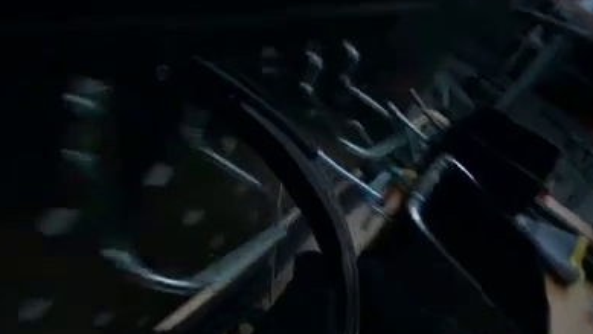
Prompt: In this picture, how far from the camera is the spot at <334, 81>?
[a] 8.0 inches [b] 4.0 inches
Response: [a] 8.0 inches

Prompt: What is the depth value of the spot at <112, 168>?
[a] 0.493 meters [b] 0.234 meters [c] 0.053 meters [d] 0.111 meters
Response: [d] 0.111 meters

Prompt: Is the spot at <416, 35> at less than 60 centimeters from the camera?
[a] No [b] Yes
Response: [b] Yes

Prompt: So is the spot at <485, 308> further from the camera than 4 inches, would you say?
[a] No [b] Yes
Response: [b] Yes

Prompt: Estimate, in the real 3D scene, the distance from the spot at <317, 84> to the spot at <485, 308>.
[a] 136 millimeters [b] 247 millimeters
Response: [a] 136 millimeters

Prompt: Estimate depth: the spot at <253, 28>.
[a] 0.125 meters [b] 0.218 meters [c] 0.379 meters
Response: [a] 0.125 meters

